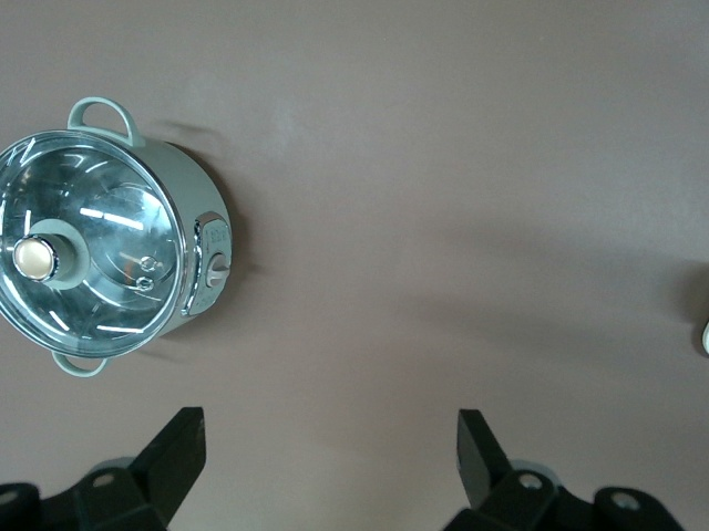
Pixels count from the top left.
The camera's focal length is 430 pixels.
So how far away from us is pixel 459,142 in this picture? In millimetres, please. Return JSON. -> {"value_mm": 511}
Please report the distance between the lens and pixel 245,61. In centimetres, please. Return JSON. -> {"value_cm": 51.9}
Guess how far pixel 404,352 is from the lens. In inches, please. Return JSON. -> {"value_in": 22.4}
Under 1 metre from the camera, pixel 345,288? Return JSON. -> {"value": true}
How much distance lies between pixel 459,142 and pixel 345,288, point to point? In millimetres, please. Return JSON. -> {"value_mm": 229}
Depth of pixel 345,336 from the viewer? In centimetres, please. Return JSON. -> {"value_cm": 57.4}
